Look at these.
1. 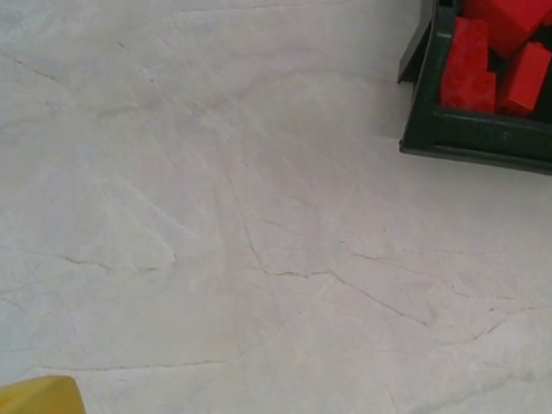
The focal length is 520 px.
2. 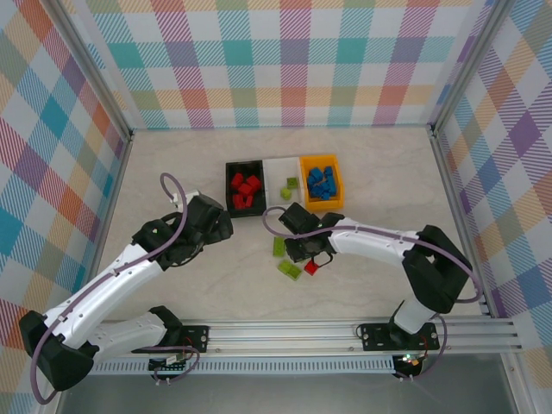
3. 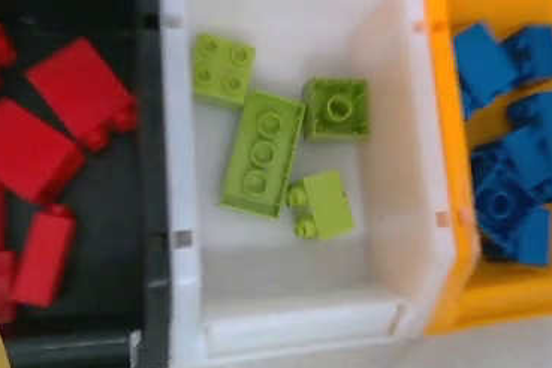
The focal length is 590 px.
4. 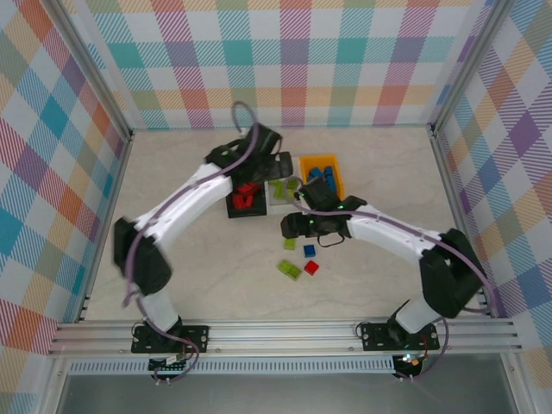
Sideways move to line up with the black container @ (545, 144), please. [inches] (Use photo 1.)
4.2 inches to the right

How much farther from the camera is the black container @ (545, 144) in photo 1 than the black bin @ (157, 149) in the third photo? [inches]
1.5 inches

